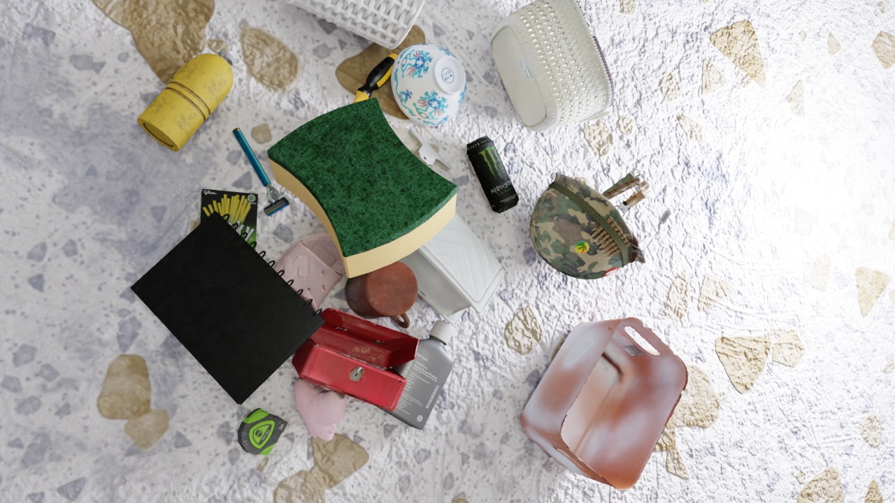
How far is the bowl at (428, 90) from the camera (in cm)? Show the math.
Edges: (428, 44), (428, 126)
Physical size across the view ~ 14.2 cm
Size in the image = 126 - 44 = 82 px
Focal length ~ 640 px
Distance from the camera = focal length * physical size / size in the image = 640 * 14.2 / 82 = 110.8 cm
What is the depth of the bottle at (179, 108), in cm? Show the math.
Edges: (224, 57), (154, 139)
Physical size across the view ~ 15.9 cm
Size in the image = sqrt((224 - 154)**2 + (139 - 57)**2) = 108 px
Distance from the camera = focal length * physical size / size in the image = 640 * 15.9 / 108 = 94.2 cm
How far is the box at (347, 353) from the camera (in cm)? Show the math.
Edges: (296, 351), (404, 389)
Physical size across the view ~ 17.4 cm
Size in the image = sqrt((404 - 296)**2 + (389 - 351)**2) = 114 px
Distance from the camera = focal length * physical size / size in the image = 640 * 17.4 / 114 = 97.7 cm
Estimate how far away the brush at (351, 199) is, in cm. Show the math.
Edges: (316, 117), (414, 251)
Physical size across the view ~ 25.2 cm
Size in the image = sqrt((414 - 316)**2 + (251 - 117)**2) = 166 px
Distance from the camera = focal length * physical size / size in the image = 640 * 25.2 / 166 = 97.2 cm
